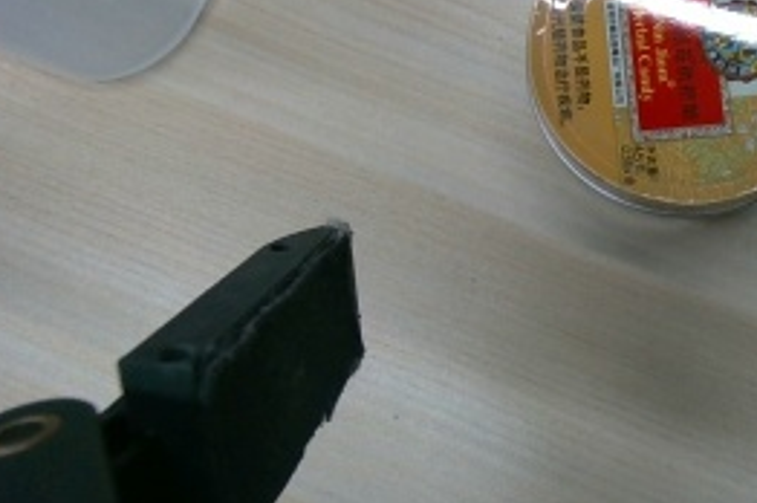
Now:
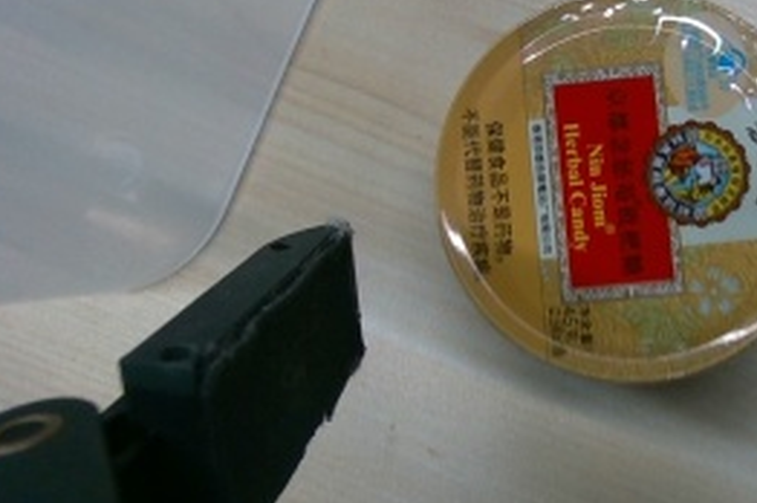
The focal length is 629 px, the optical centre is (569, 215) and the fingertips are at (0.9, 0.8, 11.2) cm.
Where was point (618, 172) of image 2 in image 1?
[678, 39]
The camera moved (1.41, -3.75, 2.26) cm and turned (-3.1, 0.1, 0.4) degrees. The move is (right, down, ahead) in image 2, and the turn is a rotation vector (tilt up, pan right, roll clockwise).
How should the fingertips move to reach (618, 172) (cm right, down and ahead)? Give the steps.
Same point in image 1: (678, 39)
Lens distortion: small
Without the rotation = (678, 39) rotated by (3.1, -0.1, -0.4) degrees = (677, 1)
Disparity in y = 1 − 172 = -171 px
Pixels from centre = 1 − 215 = -214 px
Depth = (focal length × move down − pixels from centre × move ahead) / disparity = (629 × (-3.75) − (-214) × 2.26) / (-171) = (-2358.75 − (-483.64)) / (-171) = -1875.11 / (-171) = 11.0 cm
Right of the camera = (x − centre x) × depth / focal length = (618 − 569) × 11.0 / 629 = 0.9 cm
Down from the camera = (y − centre y) × depth / focal length = (172 − 215) × 11.0 / 629 = -0.8 cm
From the fingertips = (right, down, depth) − fingertips = (0.9, -0.8, 11.0) − (0.9, 0.8, 11.2) = (0.0, -1.6, -0.2) cm
Is that point where the fingertips would close? maybe
